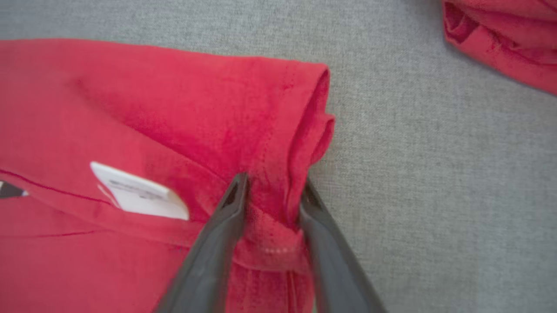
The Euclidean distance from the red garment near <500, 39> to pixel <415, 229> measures 0.099 m.
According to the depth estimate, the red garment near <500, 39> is 0.096 m from the camera.
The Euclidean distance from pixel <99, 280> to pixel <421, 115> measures 0.171 m.
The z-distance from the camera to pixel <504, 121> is 0.103 m.
